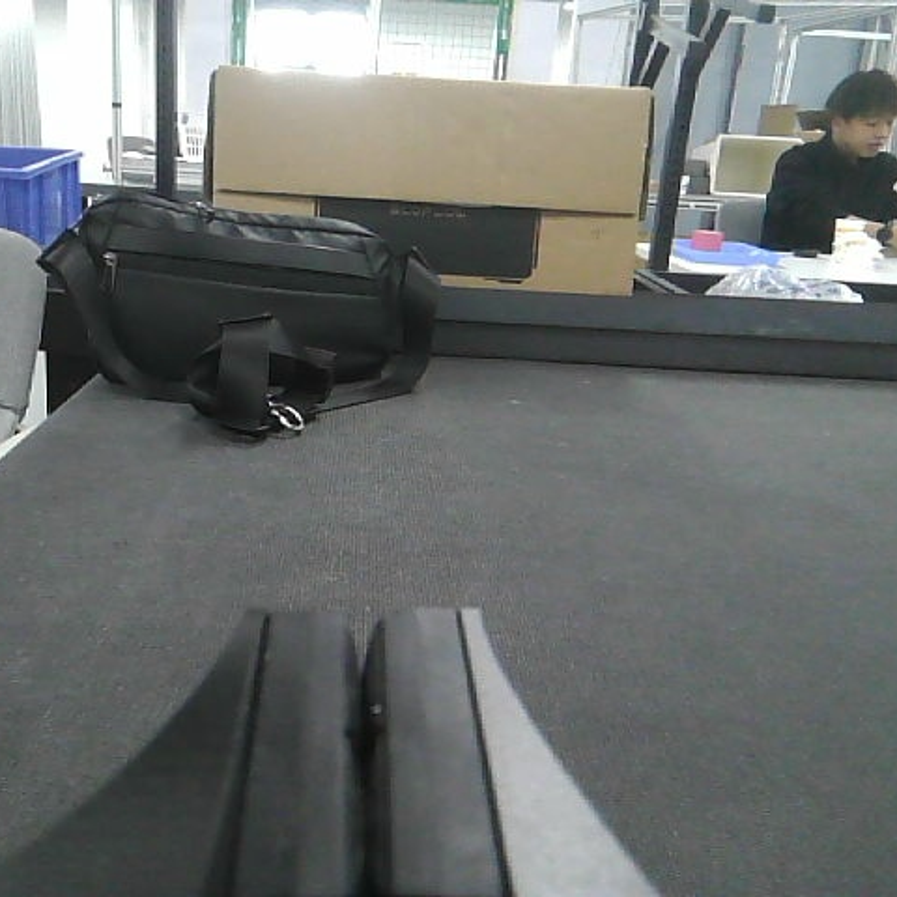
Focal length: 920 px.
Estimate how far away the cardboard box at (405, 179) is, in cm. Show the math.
True span: about 45.0 cm
Edges: (211, 170), (643, 192)
Span in the image = sqrt((643 - 211)^2 + (192 - 170)^2) = 433 px
Depth = focal length * true span / span in the image = 920 * 45.0 / 433 = 95.6 cm
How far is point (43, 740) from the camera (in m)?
0.37
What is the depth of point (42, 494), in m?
0.61
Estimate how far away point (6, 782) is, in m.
0.35
